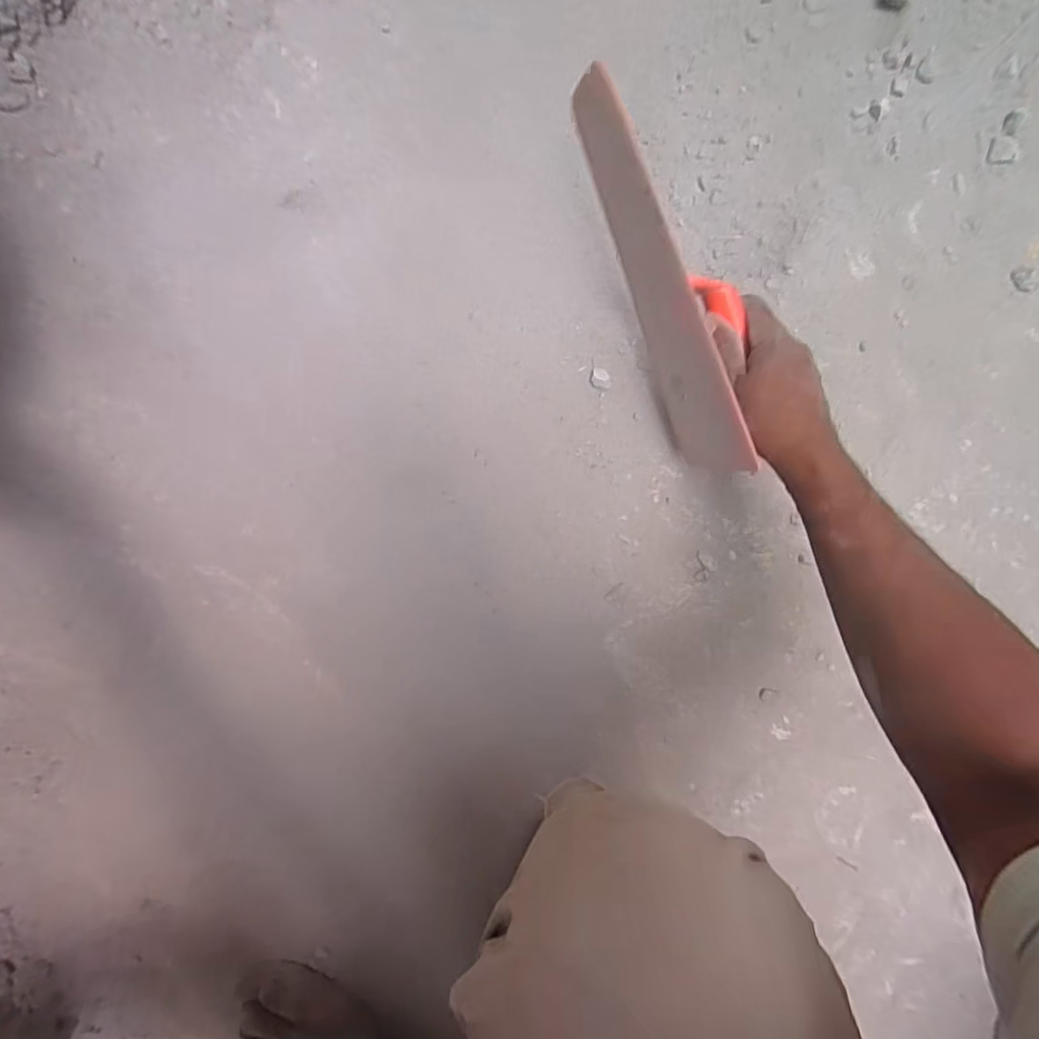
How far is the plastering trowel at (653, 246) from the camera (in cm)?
45.1
